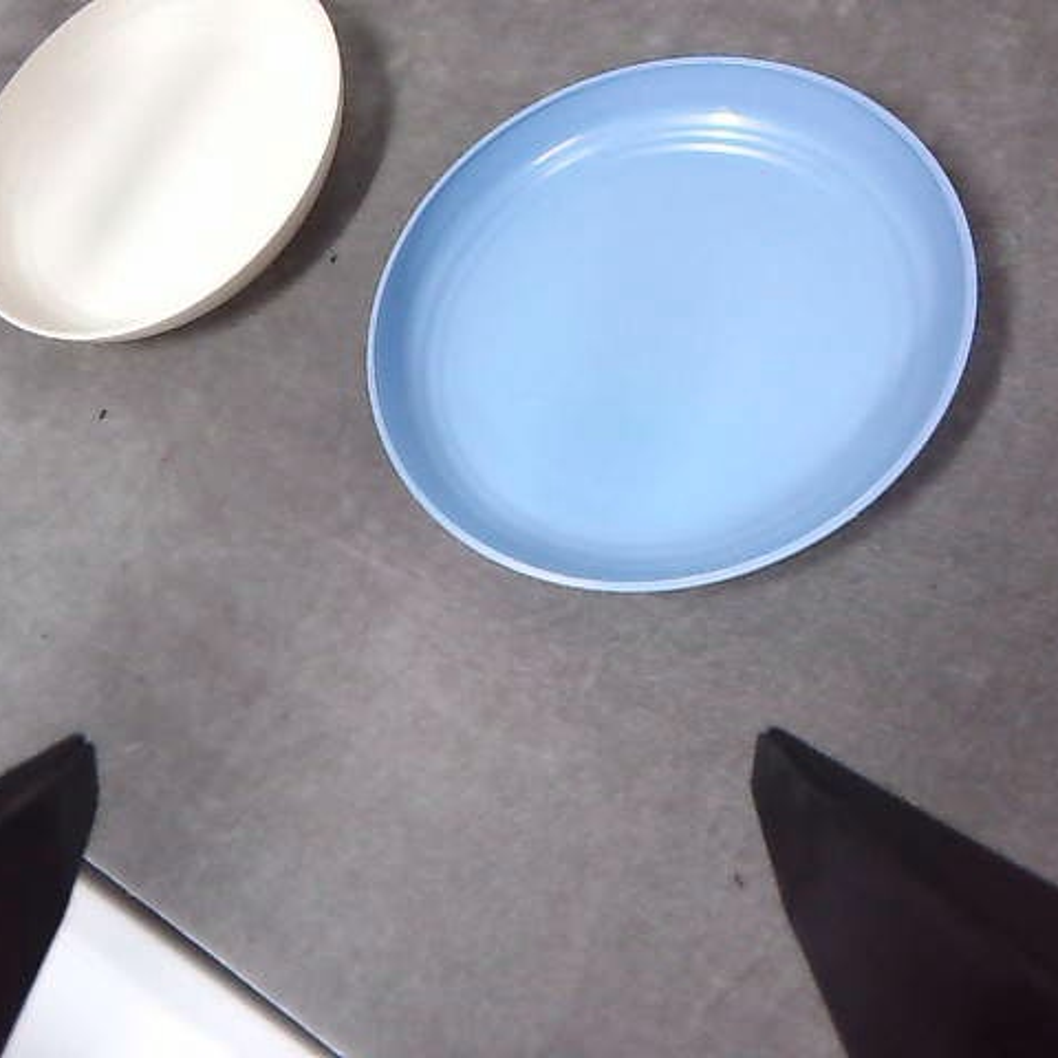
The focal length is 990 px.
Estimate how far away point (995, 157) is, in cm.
33.6
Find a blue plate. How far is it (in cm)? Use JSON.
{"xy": [675, 314], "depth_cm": 35.3}
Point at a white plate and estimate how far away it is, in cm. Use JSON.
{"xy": [150, 159], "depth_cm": 47.1}
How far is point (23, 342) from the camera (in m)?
0.470
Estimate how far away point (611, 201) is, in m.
0.375
